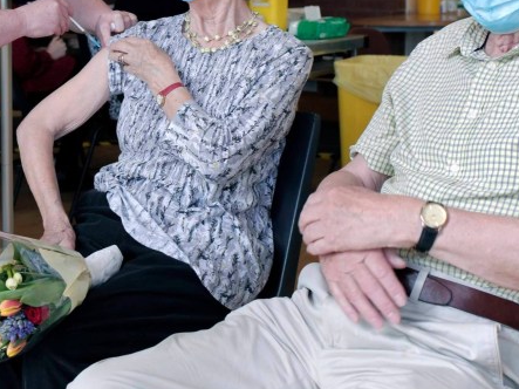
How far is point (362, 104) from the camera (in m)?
2.60
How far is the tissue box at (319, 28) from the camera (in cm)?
469.5
